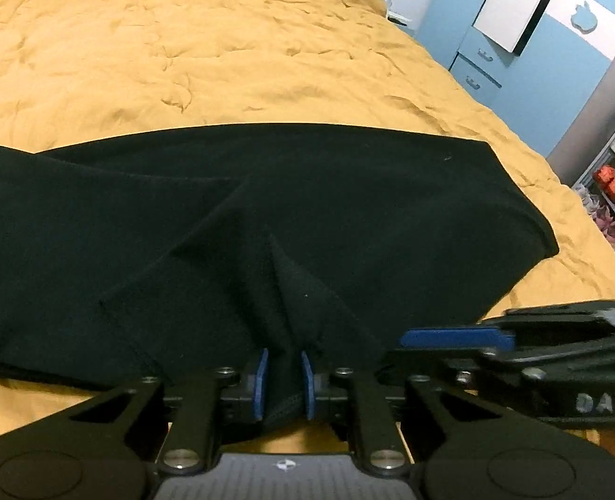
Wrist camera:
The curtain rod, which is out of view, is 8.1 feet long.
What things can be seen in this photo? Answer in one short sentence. A black cloth on a yellow bedcover, a blue cabinet, some red items at the right edge and black gripper parts with blue pads are in view.
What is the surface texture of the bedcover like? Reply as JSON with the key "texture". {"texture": "wrinkled"}
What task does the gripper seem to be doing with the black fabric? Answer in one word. Folding
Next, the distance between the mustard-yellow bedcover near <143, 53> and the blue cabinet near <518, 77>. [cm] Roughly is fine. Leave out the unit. 153
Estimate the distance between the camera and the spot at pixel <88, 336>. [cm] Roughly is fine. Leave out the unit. 14
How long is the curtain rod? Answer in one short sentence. The curtain rod is 8.1 feet long.
